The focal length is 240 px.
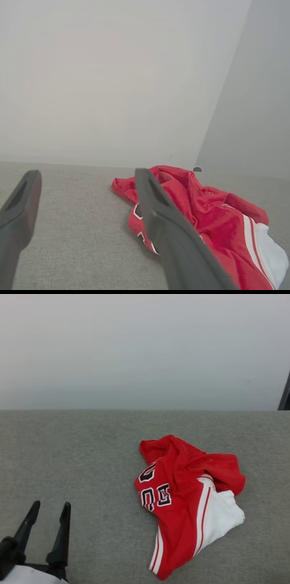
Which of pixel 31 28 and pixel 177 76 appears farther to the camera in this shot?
pixel 177 76

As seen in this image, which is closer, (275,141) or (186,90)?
(186,90)

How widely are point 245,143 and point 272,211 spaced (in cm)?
47.3

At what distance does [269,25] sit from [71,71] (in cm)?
60.1

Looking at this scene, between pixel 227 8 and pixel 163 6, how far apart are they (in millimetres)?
186

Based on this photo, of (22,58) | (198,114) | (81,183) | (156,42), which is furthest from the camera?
(198,114)

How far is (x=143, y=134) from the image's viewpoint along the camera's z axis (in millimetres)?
739

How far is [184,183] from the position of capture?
0.359 metres

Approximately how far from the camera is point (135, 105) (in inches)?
27.14

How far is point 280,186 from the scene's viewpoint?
0.650 m

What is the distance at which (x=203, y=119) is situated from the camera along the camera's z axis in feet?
2.622

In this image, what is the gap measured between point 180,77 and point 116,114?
21.3 cm

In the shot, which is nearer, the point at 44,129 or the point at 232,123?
the point at 44,129

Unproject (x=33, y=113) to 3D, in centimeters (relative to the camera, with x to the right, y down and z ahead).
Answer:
(-29.5, -8.3, 58.3)

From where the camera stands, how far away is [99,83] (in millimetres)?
622

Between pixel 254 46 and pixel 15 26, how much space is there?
68.5 centimetres

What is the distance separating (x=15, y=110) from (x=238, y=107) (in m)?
0.704

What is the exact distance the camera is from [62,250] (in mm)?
268

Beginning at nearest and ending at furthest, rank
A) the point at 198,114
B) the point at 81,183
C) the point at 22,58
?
the point at 81,183 < the point at 22,58 < the point at 198,114

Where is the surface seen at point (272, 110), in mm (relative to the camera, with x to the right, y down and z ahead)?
(427, -118, 911)

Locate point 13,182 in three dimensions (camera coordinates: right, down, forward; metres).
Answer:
(-0.222, 0.065, 0.367)

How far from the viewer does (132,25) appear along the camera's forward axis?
59.3 cm

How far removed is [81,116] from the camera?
64.0 cm
